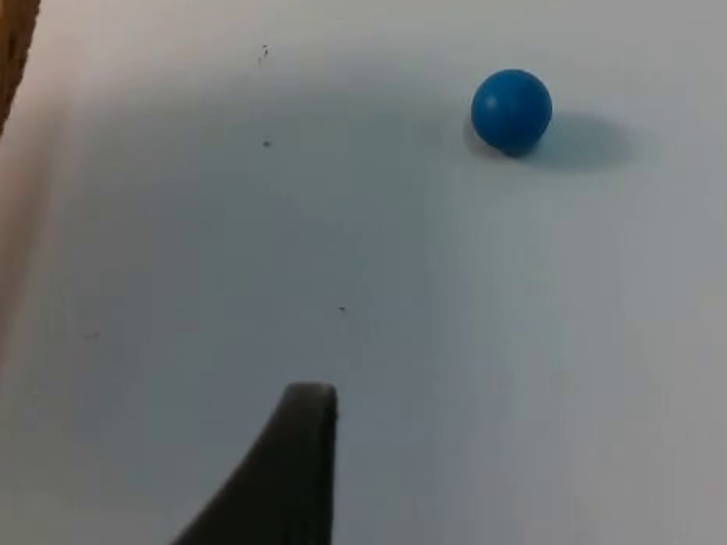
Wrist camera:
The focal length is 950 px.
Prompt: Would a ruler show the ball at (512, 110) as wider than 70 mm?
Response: No.

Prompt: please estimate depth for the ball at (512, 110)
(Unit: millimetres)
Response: 495 mm.

